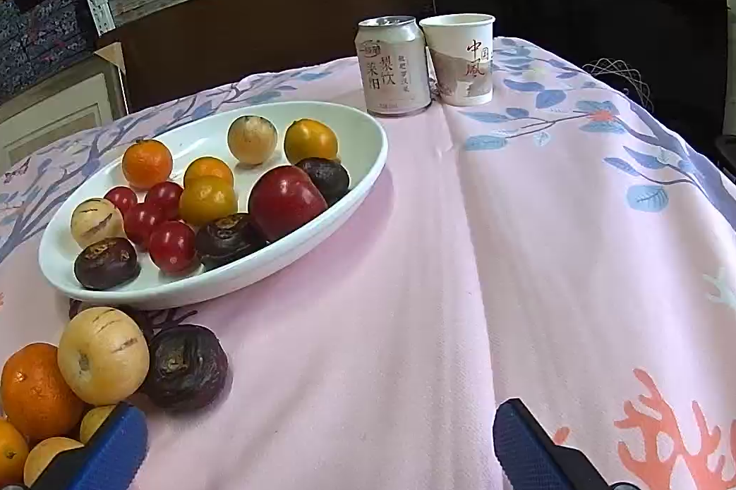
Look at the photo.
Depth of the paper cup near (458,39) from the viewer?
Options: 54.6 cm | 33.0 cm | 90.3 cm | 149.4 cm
33.0 cm
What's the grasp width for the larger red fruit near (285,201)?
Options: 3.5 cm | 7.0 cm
3.5 cm
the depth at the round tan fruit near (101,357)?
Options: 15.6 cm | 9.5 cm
15.6 cm
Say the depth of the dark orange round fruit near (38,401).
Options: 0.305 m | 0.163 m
0.163 m
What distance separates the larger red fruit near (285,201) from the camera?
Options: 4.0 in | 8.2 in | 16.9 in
8.2 in
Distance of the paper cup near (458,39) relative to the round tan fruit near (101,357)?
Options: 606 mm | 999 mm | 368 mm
368 mm
